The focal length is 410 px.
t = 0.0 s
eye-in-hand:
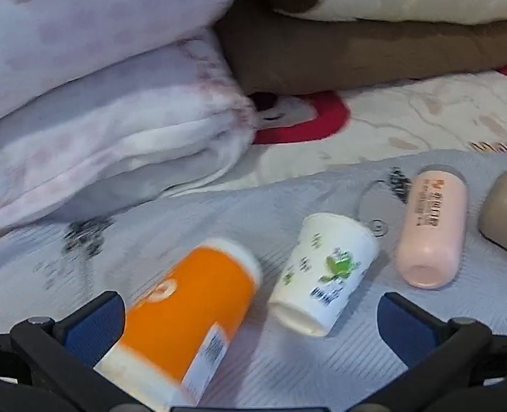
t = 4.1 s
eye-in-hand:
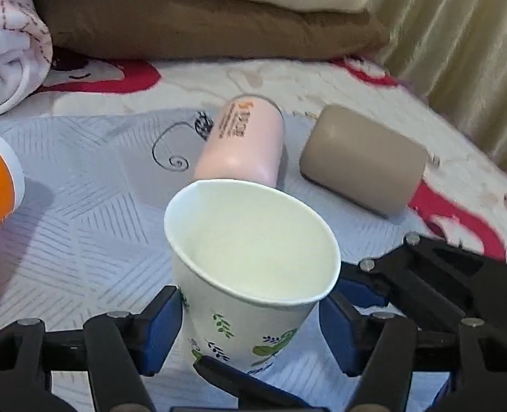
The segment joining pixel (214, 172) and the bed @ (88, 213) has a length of 0.091 meters.
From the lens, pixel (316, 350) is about 0.240 meters away.
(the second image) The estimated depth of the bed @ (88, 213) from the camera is 0.265 meters.
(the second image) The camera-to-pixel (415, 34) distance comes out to 1.084 meters.
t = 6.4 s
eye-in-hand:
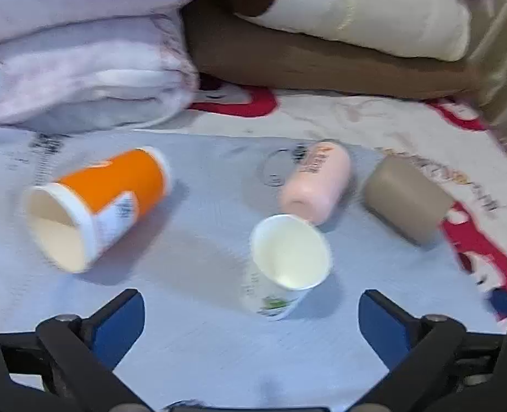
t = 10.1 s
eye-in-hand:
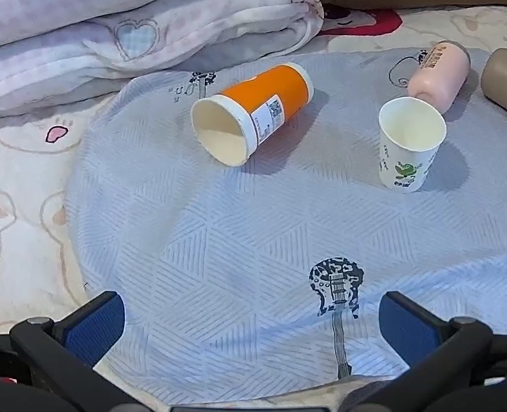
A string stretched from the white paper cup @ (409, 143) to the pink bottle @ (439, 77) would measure 0.144 meters.
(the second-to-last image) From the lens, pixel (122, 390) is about 0.067 meters away.
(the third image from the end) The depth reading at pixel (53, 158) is 0.293 meters.
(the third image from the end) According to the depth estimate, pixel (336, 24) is 0.673 meters from the camera.
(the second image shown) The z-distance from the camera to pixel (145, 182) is 0.309 meters.
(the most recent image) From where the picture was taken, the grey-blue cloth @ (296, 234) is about 0.402 meters away.
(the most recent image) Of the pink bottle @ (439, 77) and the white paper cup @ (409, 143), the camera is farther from the pink bottle.
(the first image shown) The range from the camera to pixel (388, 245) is 0.379 meters.
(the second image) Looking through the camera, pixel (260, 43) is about 0.593 meters away.
